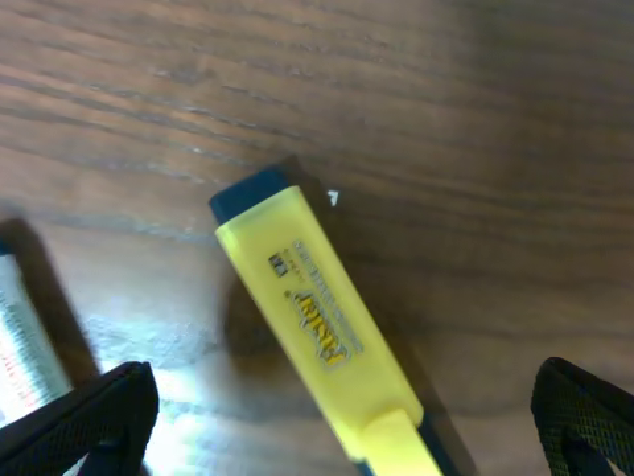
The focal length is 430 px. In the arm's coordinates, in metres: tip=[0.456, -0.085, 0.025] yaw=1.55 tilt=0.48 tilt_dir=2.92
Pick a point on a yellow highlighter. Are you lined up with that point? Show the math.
Yellow highlighter: pixel (304, 304)
Going straight down, the gripper lands at: (331, 368)
Gap right in the image ≈ -0.007 m
Gap up in the image ≈ 0.017 m
Image right, in the arm's axes = (cos(yaw), sin(yaw)) = (cos(1.55), sin(1.55)) = (0.021, 1.000)
Image up, in the arm's axes = (-sin(yaw), cos(yaw)) = (-1.000, 0.021)
Move = gap right × image right + gap up × image up = -0.007 × (0.021, 1.000) + 0.017 × (-1.000, 0.021) = (-0.017, -0.007) m
Target = tip + move = (0.456, -0.085) + (-0.017, -0.007) = (0.439, -0.092) m
Length of the move = √((-0.017)² + (-0.007)²) = 0.018 m
Lined up (within 0.02 m)? 0.018 < 0.02, so yes
